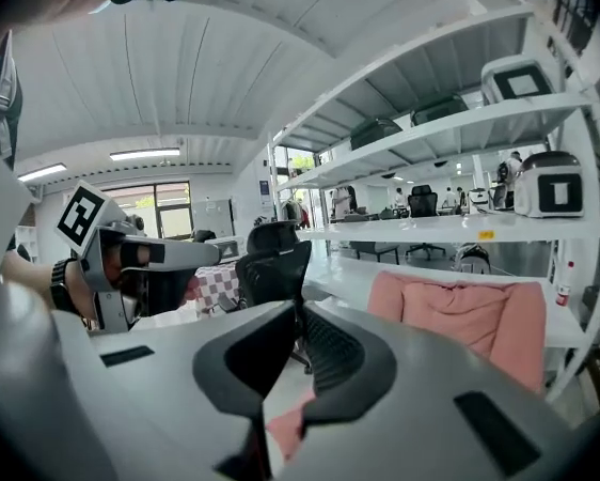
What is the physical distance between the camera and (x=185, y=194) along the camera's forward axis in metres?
3.733

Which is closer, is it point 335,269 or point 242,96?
point 335,269

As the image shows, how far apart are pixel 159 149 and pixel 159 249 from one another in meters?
3.012

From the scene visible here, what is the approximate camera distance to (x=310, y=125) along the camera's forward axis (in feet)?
3.443

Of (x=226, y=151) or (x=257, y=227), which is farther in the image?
(x=226, y=151)

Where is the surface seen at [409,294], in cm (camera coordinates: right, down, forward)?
(41.6, 21.5, 53.8)

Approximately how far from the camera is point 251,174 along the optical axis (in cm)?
446.1

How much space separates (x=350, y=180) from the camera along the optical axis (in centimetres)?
138.8

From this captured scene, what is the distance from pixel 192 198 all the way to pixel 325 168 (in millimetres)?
4166

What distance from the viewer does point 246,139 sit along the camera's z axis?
246.7 centimetres

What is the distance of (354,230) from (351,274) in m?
0.451

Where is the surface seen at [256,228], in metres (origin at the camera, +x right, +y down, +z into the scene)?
(-0.224, -0.062, 0.812)

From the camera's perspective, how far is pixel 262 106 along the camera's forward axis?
186.6 centimetres

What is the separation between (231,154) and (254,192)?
1.384m

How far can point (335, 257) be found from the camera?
1758mm

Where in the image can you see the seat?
(471, 317)

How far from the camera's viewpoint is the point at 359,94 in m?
0.704

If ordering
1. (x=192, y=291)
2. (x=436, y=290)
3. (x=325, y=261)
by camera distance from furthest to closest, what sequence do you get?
(x=325, y=261) → (x=436, y=290) → (x=192, y=291)
